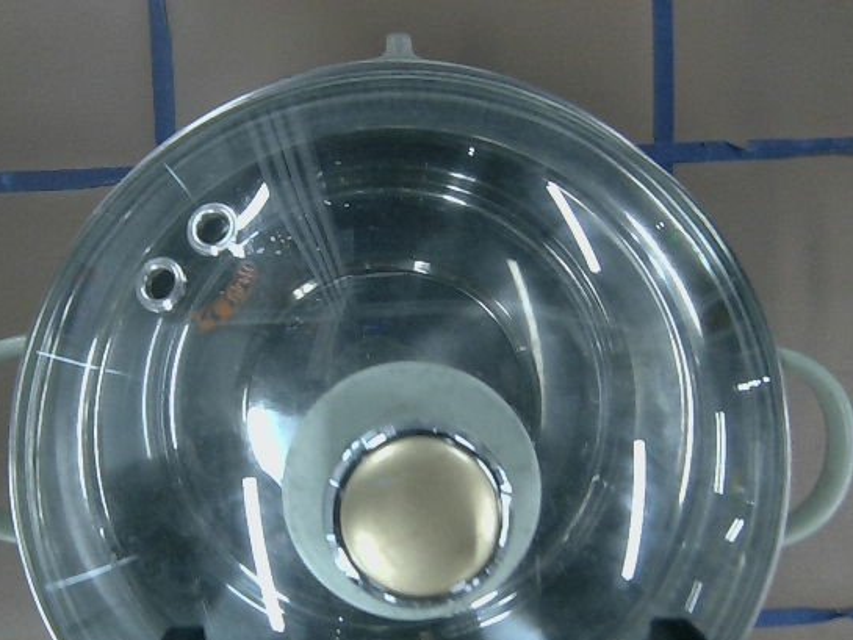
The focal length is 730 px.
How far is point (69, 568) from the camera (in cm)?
23.0
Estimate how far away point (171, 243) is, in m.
0.230
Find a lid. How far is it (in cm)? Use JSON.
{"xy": [399, 399], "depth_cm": 18.0}
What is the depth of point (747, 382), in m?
0.225
